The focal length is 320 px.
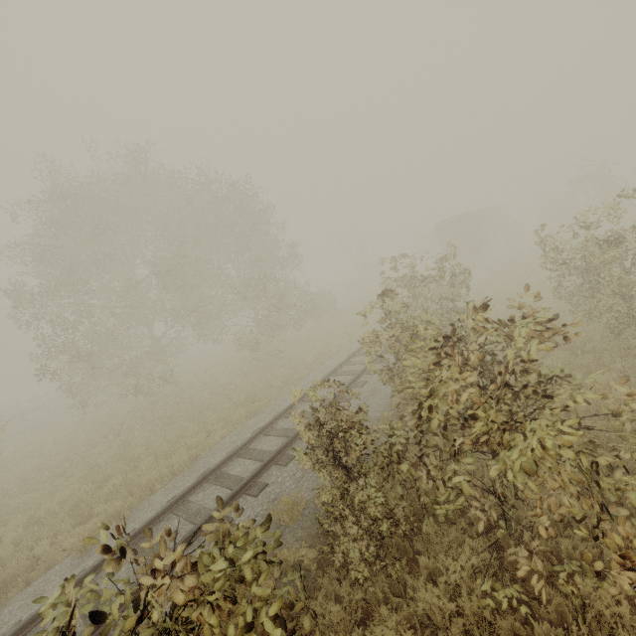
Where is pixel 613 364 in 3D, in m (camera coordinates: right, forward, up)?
(7.87, 8.46, -1.23)

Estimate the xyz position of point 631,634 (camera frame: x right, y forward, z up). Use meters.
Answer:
(3.52, 3.57, -3.55)

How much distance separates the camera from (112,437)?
15.1m

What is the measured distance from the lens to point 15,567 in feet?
25.1

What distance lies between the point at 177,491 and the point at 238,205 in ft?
51.6

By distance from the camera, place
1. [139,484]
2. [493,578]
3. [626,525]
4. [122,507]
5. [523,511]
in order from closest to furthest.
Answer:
1. [626,525]
2. [493,578]
3. [523,511]
4. [122,507]
5. [139,484]

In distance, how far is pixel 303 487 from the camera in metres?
7.20

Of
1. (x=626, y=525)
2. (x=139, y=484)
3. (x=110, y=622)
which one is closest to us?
(x=110, y=622)

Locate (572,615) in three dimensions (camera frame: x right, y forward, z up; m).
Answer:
(3.20, 3.99, -3.73)

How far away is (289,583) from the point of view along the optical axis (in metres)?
5.32

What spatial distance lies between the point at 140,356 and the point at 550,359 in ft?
66.0

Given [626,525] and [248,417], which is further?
[248,417]

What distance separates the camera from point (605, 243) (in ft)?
26.1

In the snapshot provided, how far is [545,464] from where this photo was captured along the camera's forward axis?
3.75m

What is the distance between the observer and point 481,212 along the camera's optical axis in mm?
33562

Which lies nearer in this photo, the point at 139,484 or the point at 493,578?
the point at 493,578

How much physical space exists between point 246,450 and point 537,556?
23.0 feet

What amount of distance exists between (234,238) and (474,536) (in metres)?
17.3

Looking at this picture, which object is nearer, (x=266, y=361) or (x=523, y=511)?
(x=523, y=511)

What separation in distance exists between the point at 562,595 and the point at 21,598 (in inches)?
390

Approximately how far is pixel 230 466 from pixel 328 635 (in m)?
5.15

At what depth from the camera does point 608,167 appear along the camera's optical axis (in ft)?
98.1

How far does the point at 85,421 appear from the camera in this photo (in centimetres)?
1973
